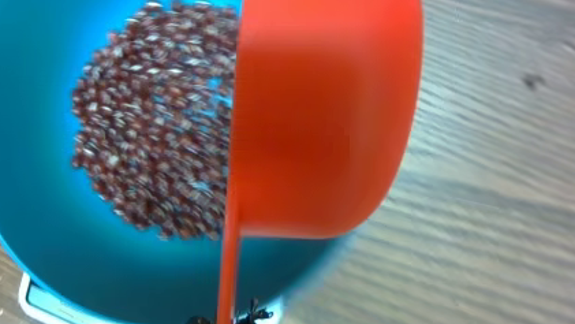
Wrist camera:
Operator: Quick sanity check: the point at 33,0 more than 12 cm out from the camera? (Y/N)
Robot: Y
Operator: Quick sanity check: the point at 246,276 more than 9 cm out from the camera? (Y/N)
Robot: Y
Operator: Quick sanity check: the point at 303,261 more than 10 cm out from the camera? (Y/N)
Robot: Y
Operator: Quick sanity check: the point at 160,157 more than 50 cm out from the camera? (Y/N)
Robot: N
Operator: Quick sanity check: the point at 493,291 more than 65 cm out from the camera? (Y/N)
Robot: N
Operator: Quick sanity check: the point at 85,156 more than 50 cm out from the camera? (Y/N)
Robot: N
